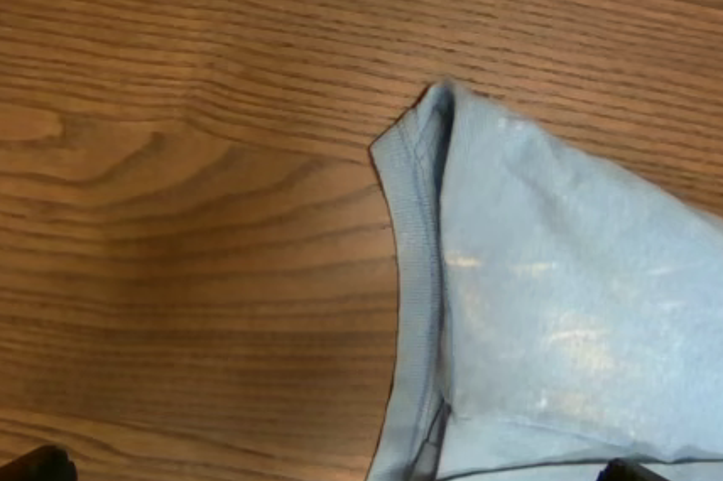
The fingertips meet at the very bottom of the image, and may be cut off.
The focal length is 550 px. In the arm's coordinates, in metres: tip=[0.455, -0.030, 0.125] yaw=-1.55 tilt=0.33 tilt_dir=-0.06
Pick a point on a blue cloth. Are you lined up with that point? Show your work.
Blue cloth: at (627, 328)
Spot straight below the gripper: (328, 326)
Offset right in the image ~ 0.119 m
Offset up in the image ~ 0.002 m
Image right, in the arm's axes = (cos(yaw), sin(yaw)) = (cos(-1.55), sin(-1.55)) = (0.021, -1.000)
Image up, in the arm's axes = (-sin(yaw), cos(yaw)) = (1.000, 0.021)
Move = offset right * image right + offset up * image up = 0.119 * (0.021, -1.000) + 0.002 * (1.000, 0.021) = (0.004, -0.119) m
New position = tip + move = (0.455, -0.030) + (0.004, -0.119) = (0.459, -0.149) m
Distance to move = sqrt(0.004**2 + (-0.119)**2) = 0.119 m
Lined up (within 0.02 m)? 0.119 >= 0.02, so no
